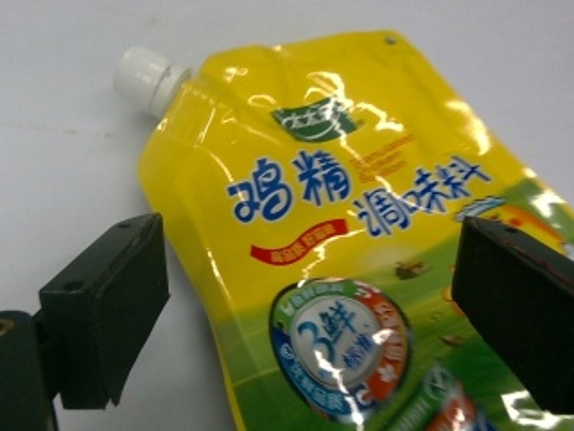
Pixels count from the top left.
**Question:** Give me the depth of pixel (205, 343).
**Answer:** 0.118m

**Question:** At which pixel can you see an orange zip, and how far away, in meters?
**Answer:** not in this picture

